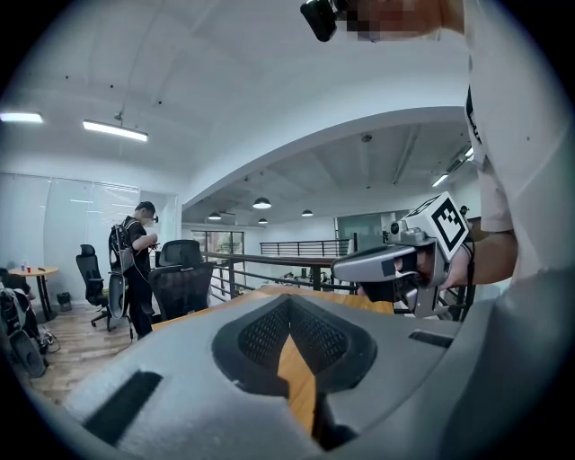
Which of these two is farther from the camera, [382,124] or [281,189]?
[281,189]

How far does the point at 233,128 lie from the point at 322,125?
1.646 m

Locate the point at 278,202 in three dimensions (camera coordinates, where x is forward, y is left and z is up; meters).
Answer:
(7.602, 0.483, 1.505)

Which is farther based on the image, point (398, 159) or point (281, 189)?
point (281, 189)

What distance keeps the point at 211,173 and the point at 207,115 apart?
1309 mm

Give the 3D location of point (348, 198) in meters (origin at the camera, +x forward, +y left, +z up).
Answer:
(6.328, -3.022, 1.541)

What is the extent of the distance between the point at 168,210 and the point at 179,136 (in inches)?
70.58

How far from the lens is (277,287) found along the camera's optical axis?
1.171 m

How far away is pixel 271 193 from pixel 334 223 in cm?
356.4

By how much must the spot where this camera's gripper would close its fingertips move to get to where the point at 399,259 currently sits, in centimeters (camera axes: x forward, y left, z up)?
(2.5, -12.8, 1.7)

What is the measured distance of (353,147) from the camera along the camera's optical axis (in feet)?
10.546

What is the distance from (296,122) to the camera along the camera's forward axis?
122.0cm

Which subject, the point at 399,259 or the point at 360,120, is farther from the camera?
the point at 360,120

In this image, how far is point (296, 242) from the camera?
7818mm

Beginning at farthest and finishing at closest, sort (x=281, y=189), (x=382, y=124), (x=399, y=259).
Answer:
(x=281, y=189) > (x=382, y=124) > (x=399, y=259)

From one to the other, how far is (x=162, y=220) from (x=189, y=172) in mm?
1388

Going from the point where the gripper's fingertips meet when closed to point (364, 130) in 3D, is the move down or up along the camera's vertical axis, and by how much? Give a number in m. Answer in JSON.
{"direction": "up", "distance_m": 0.983}

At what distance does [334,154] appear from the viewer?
11.786 ft

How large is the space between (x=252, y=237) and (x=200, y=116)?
712.4 centimetres

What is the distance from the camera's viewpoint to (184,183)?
9.459 ft

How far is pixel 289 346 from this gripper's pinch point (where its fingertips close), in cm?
56.5

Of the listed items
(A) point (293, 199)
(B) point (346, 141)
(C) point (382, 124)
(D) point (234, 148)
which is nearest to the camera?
(C) point (382, 124)

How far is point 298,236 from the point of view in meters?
7.795

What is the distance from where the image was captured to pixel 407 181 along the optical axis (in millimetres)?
4721

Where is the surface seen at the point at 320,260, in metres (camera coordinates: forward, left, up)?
(1.163, -0.291, -0.276)

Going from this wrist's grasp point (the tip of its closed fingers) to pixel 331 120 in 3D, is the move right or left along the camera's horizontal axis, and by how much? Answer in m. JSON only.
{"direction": "right", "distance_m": 0.401}

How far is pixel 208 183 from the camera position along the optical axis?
2.170 metres
